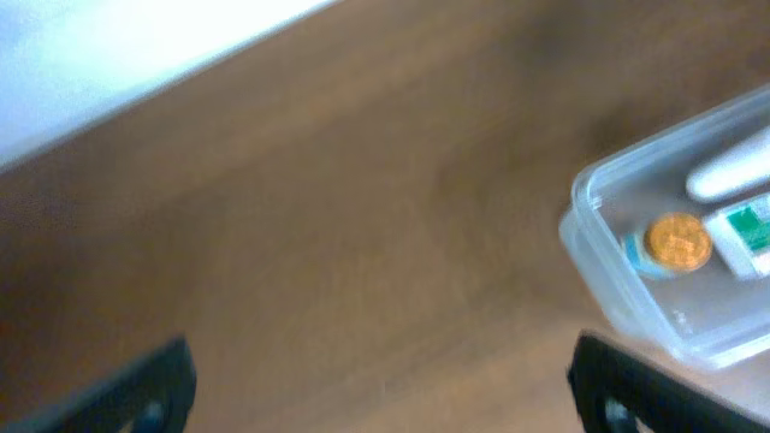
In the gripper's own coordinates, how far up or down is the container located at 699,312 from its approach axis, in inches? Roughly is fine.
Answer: down by 5 inches
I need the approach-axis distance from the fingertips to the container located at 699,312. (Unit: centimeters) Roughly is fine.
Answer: 17 centimeters
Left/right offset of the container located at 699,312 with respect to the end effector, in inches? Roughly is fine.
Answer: right by 10 inches
